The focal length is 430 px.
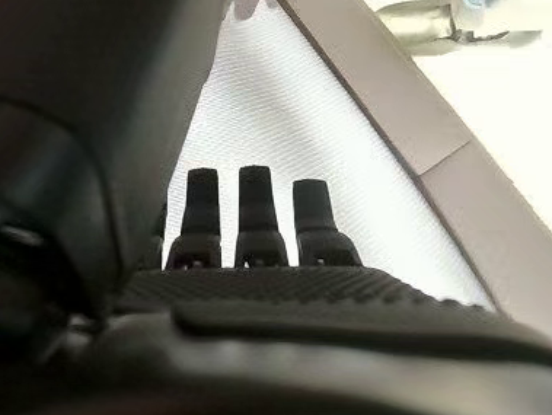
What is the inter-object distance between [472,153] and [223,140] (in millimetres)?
272

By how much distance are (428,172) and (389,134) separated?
5.3 cm

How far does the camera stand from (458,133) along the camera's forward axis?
479mm

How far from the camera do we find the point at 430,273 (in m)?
0.407

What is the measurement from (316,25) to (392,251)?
24.5 centimetres

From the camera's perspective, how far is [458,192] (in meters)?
0.475

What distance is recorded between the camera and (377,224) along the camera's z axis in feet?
1.260

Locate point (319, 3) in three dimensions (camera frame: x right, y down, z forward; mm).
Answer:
(47, -219, 468)

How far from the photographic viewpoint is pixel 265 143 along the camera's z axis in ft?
1.149

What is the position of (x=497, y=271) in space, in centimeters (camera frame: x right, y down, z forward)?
(20.7, 5.8, 47.8)

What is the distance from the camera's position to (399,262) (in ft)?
1.263

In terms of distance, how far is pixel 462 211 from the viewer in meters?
0.476

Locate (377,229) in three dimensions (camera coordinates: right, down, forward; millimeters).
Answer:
(80, 16, 382)

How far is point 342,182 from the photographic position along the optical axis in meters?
0.382

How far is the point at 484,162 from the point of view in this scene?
48.1cm
